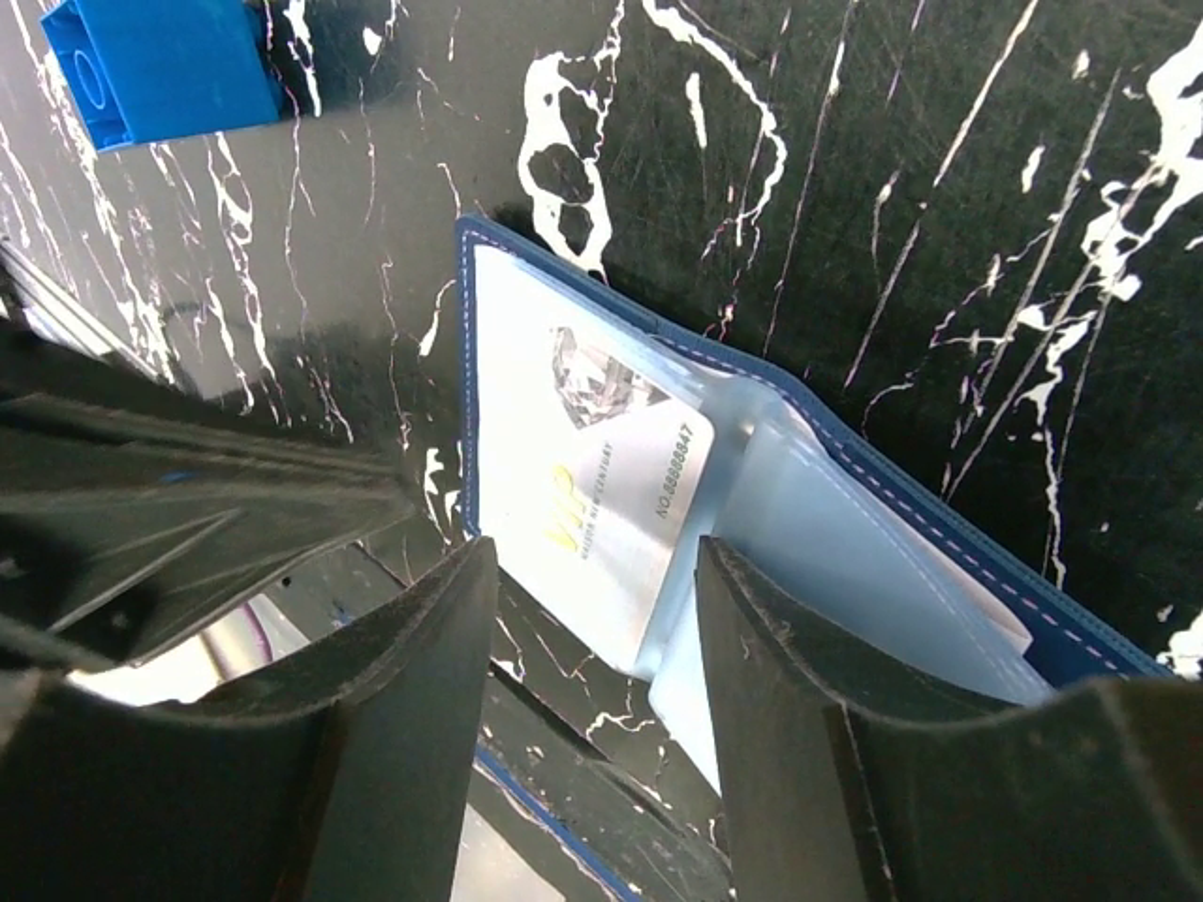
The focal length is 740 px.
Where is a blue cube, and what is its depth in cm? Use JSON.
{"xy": [156, 70], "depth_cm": 17.5}
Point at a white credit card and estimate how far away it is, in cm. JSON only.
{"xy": [591, 455], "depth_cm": 15.9}
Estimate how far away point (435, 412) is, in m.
0.221
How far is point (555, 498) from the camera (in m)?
0.176
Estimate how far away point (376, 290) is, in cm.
21.3
